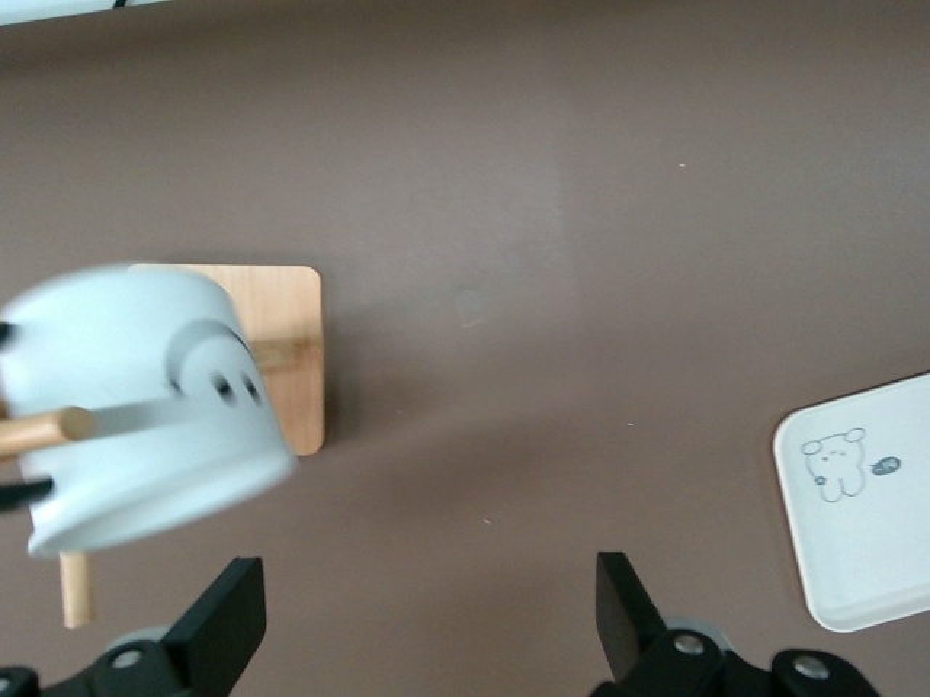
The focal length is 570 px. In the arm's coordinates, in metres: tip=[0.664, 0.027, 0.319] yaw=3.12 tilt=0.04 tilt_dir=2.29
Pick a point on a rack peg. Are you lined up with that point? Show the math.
Rack peg: at (45, 431)
Where the gripper would land: (446, 382)
Offset right in the picture ~ -0.115 m
Offset up in the picture ~ 0.042 m, ignoring height (the point only appears below the landing spot because of the viewpoint)
Picture right, in the arm's axes = (cos(yaw), sin(yaw)) = (cos(3.12), sin(3.12)) = (-1.000, 0.022)
Picture up, in the arm's axes = (-sin(yaw), cos(yaw)) = (-0.022, -1.000)
Move = offset right * picture right + offset up * picture up = -0.115 * (-1.000, 0.022) + 0.042 * (-0.022, -1.000) = (0.114, -0.045) m
New position = tip + move = (0.664, 0.027) + (0.114, -0.045) = (0.778, -0.018) m
Distance to move = sqrt(0.114**2 + (-0.045)**2) = 0.123 m
Lined up (within 0.02 m)? 0.123 >= 0.02, so no
